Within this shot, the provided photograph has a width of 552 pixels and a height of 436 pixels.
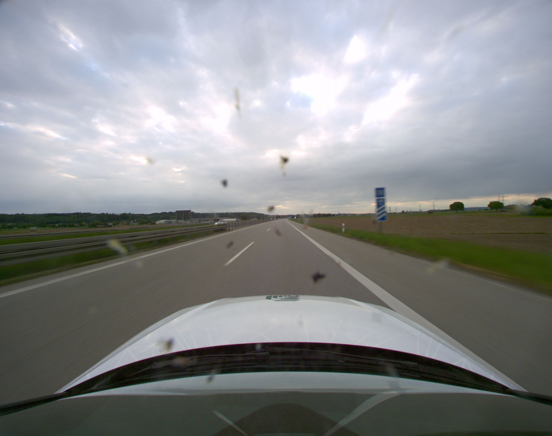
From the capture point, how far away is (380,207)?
11.9m

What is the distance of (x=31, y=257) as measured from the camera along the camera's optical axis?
19.4 ft

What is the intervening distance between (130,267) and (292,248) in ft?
21.7

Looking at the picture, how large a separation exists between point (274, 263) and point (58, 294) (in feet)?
16.9

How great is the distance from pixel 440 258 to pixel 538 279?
2574 mm

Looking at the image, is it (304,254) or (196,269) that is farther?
(304,254)

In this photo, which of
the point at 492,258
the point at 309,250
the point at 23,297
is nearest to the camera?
the point at 23,297

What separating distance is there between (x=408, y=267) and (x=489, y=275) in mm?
1718

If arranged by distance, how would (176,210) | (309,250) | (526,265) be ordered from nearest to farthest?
(526,265)
(309,250)
(176,210)

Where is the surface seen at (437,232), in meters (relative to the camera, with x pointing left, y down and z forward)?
(-26.38, 2.61, 34.52)

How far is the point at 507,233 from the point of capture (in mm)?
29513

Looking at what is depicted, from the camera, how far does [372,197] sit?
13.7 meters

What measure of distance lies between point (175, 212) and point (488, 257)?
189 feet

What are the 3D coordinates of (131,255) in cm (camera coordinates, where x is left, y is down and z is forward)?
(642, 164, 892)

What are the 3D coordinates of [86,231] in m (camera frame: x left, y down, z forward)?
(22.32, 1.65, 23.90)

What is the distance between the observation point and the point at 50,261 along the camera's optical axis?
22.4ft

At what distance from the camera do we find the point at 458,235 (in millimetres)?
30029

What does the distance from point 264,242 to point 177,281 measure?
8043mm

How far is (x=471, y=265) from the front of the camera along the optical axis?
238 inches

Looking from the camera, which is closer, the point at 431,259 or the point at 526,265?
the point at 526,265

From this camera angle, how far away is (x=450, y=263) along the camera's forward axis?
650 centimetres

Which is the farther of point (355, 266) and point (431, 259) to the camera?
point (431, 259)

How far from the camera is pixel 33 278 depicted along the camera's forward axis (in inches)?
214
